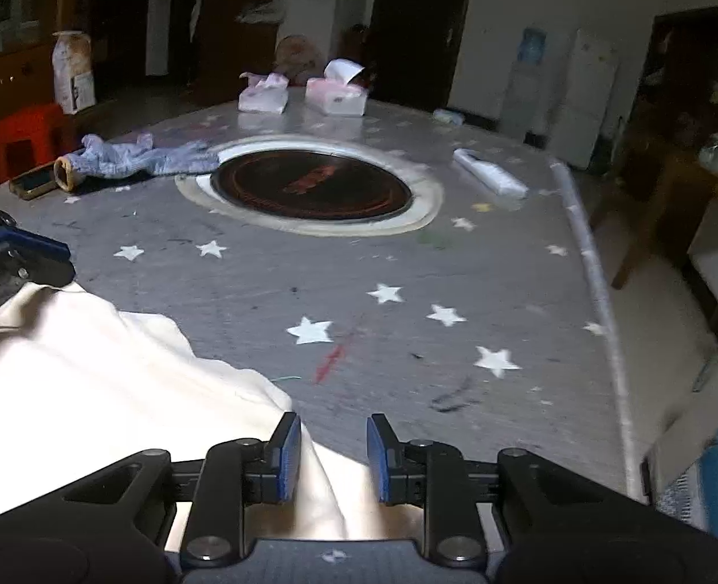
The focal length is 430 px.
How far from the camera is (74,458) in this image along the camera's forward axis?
131 mm

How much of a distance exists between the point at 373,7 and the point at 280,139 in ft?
15.04

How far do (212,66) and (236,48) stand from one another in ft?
0.96

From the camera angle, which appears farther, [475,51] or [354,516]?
[475,51]

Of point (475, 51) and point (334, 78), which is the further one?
point (475, 51)

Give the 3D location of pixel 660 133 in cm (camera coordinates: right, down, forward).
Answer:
(304.5, -163.5, 326.7)

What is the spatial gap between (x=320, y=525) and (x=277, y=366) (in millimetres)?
118

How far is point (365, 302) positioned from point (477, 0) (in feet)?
16.07

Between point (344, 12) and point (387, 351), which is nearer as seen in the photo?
point (387, 351)

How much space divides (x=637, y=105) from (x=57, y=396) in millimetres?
5157

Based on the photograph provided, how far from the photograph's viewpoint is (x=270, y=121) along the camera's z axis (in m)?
0.69

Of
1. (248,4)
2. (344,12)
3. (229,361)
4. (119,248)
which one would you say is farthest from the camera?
(344,12)

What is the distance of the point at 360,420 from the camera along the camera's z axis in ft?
0.72

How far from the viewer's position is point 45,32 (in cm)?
151.7

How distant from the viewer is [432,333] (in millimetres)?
290

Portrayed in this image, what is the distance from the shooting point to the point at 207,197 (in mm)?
413

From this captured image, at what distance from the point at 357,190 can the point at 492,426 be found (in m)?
0.33

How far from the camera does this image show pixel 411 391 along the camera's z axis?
0.24 meters

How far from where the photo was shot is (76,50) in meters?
1.56

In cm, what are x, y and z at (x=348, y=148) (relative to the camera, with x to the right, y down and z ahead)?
(-1.5, -21.9, 62.4)

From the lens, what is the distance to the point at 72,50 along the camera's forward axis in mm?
1539

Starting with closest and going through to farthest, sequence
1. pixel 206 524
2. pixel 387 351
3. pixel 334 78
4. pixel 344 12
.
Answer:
1. pixel 206 524
2. pixel 387 351
3. pixel 334 78
4. pixel 344 12

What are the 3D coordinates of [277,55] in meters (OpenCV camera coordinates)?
(-0.796, -2.433, 3.825)
